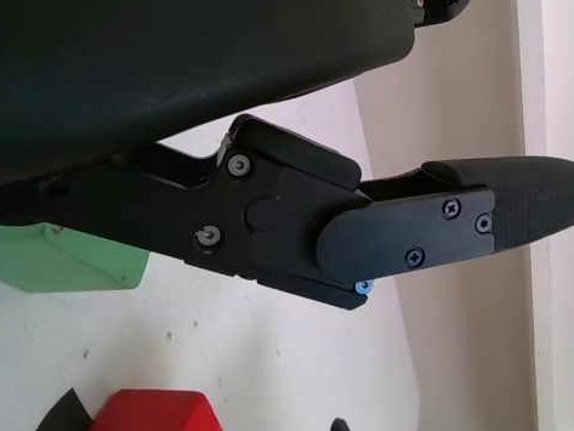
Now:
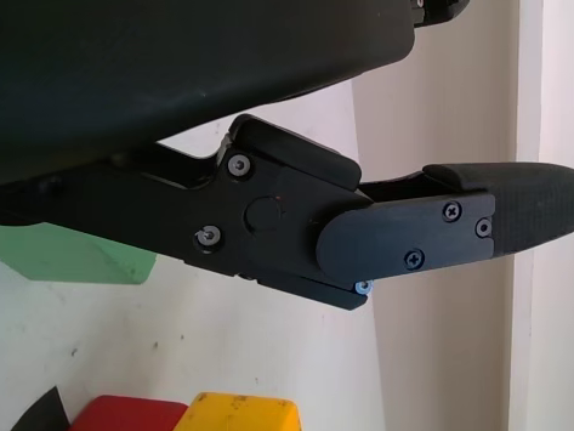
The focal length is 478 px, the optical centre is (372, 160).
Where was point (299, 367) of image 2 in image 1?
[320, 332]
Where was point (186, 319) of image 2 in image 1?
[197, 306]
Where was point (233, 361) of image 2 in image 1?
[251, 337]
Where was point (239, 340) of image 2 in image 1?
[255, 317]
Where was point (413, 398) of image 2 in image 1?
[439, 346]
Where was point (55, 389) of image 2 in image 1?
[72, 390]
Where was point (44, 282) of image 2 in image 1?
[44, 293]
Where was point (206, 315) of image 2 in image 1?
[218, 298]
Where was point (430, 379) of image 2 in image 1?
[454, 327]
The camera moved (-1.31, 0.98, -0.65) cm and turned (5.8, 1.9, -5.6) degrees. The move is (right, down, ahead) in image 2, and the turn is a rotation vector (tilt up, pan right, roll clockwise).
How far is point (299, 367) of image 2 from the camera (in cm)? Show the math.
In image 1: (320, 332)
Lens distortion: small
Without the rotation = (320, 332) rotated by (-5.8, -1.9, 5.6) degrees = (282, 383)
Disparity in x = 282 - 299 = -17 px
Pixels from centre = 282 - 372 = -90 px
Depth = (focal length × move right - pixels from centre × move ahead) / disparity = (478 × (-1.31) - (-90) × (-0.65)) / (-17) = (-626.18 - 58.5) / (-17) = -684.68 / (-17) = 40.3 cm
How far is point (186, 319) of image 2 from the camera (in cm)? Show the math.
In image 1: (197, 306)
Lens distortion: small
Without the rotation = (197, 306) rotated by (-5.8, -1.9, 5.6) degrees = (156, 343)
Disparity in x = 156 - 186 = -30 px
Pixels from centre = 156 - 372 = -216 px
Depth = (focal length × move right - pixels from centre × move ahead) / disparity = (478 × (-1.31) - (-216) × (-0.65)) / (-30) = (-626.18 - 140.4) / (-30) = -766.58 / (-30) = 25.6 cm
